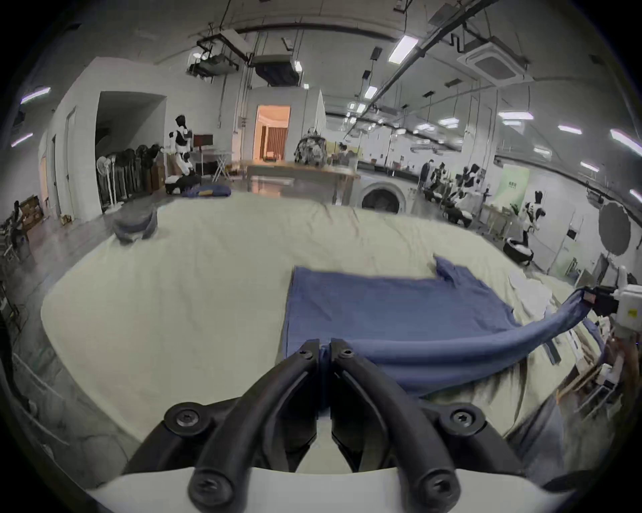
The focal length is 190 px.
Prompt: Measure the point at [193, 152] to the point at [347, 207], straight line. (in m) Leave out the unit.
Response: 5.29

Prompt: What's the straight distance from the point at [283, 179] over to the point at [233, 342] (m)? Leave out the unit.
Response: 1.45

Prompt: What's the depth to the point at [233, 342] (m)? Leave out the unit.
Response: 0.27

Prompt: Range to the point at [193, 152] (m)? Leave out the unit.
Response: 3.89

Prompt: quick check: the point at [347, 207] or the point at [283, 179] closer to cam?
Response: point at [347, 207]

Prompt: What distance is the point at [249, 224] from the camera at (m)? Leave out the unit.
Response: 0.64

